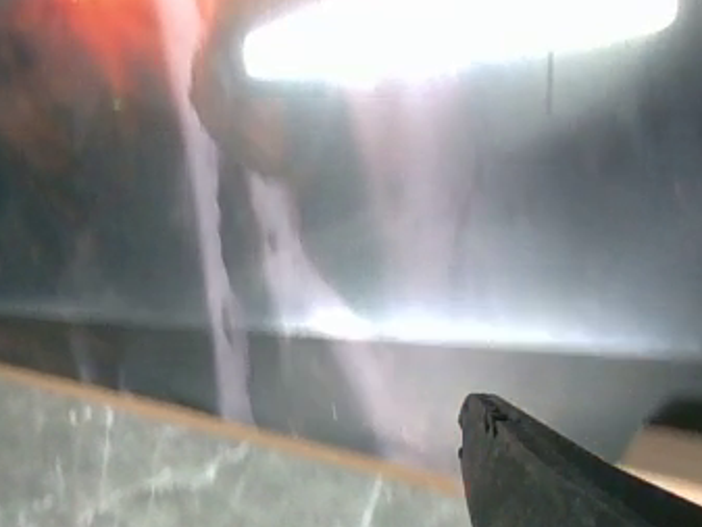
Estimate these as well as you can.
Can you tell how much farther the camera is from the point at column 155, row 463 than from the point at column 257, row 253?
6.6 centimeters

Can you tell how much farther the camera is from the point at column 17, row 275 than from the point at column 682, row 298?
12.2 centimeters

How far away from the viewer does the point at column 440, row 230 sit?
22.9 centimeters

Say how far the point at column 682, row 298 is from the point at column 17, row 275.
23.1 centimeters

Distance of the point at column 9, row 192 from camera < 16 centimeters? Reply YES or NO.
NO

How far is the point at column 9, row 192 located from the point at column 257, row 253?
11.1 centimeters

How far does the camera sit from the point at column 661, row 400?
21.4 centimeters

